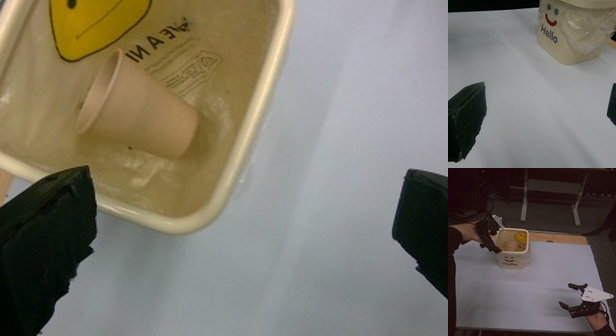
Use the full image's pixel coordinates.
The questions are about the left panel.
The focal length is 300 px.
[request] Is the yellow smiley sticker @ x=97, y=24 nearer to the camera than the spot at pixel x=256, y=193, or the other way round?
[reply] the yellow smiley sticker @ x=97, y=24
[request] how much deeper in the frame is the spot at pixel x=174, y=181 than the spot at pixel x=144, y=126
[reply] 2.3 inches
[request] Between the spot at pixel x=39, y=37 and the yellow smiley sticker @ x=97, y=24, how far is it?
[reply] 2.0 inches
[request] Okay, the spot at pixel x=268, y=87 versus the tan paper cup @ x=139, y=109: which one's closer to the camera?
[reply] the spot at pixel x=268, y=87
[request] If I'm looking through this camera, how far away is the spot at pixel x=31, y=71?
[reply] 7.7 inches
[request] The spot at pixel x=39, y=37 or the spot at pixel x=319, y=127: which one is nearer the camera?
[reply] the spot at pixel x=39, y=37
